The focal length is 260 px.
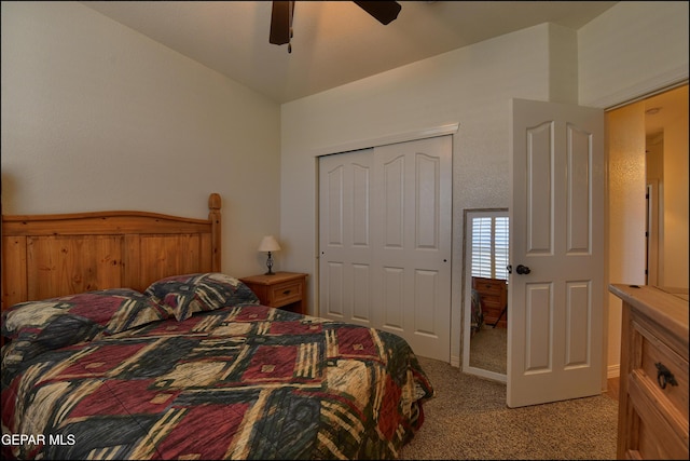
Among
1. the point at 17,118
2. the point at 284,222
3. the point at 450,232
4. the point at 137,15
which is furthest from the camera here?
the point at 284,222

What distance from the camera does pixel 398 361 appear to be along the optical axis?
1.26 meters

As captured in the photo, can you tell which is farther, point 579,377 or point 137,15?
point 579,377

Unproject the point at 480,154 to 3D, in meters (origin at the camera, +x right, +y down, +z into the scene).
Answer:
(1.03, -0.57, 1.99)

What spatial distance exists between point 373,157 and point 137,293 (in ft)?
6.94

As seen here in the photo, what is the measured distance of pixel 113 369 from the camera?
1.02m

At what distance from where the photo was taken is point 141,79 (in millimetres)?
1467

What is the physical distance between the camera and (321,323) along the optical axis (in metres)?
1.57

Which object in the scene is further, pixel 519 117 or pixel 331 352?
pixel 519 117

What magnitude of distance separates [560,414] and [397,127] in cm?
214

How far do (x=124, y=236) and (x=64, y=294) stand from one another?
0.42 metres

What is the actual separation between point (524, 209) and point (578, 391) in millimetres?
837

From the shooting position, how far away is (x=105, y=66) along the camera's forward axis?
47.1 inches

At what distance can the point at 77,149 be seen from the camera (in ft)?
3.82

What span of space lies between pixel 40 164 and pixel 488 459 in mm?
1782

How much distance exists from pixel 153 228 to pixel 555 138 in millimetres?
2422

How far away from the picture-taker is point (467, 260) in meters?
2.02

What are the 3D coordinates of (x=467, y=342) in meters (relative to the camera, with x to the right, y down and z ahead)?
(0.94, 0.86, 2.01)

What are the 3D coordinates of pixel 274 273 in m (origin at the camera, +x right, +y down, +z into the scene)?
(-0.77, 0.47, 2.86)

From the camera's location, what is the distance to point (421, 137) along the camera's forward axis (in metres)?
2.24

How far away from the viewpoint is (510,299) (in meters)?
1.47

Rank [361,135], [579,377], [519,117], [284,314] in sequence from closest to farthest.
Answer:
[579,377]
[519,117]
[284,314]
[361,135]

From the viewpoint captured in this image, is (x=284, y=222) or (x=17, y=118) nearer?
(x=17, y=118)
